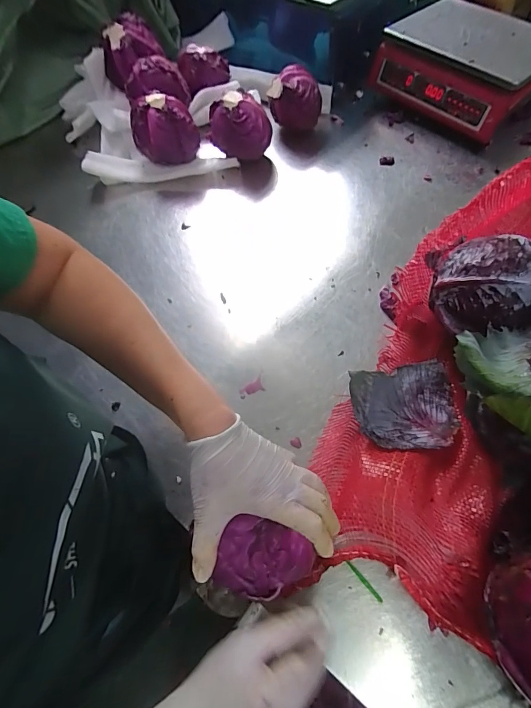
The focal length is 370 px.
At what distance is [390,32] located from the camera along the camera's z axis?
64.0cm

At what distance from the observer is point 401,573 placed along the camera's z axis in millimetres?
327

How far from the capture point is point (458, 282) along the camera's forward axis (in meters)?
0.386

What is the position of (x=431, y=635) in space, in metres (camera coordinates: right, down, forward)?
(0.157, 0.266, 0.316)

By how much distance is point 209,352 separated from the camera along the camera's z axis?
517mm

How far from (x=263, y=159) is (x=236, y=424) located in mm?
578

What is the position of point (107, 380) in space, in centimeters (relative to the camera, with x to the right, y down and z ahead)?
(-19.5, 3.9, 50.0)

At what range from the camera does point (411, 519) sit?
33.5 cm

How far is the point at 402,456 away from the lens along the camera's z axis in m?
0.376

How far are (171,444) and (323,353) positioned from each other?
0.219 meters

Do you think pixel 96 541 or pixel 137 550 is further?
pixel 137 550

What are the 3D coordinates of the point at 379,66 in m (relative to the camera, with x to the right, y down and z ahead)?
(0.214, -0.517, 0.679)

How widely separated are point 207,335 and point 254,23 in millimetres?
654

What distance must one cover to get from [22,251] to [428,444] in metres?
0.399

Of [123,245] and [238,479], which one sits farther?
[123,245]

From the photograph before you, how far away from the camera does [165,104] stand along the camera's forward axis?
0.616 metres

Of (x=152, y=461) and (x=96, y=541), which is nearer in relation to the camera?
(x=96, y=541)

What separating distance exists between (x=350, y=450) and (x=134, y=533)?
242mm

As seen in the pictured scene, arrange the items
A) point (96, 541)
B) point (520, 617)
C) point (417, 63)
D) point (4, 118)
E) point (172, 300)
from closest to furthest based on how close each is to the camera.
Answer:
point (520, 617)
point (96, 541)
point (172, 300)
point (417, 63)
point (4, 118)

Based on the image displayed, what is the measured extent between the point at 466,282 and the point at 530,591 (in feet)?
0.947

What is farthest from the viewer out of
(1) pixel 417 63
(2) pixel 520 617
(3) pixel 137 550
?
(1) pixel 417 63

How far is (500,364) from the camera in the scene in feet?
1.084

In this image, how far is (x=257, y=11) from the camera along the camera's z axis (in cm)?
72.9
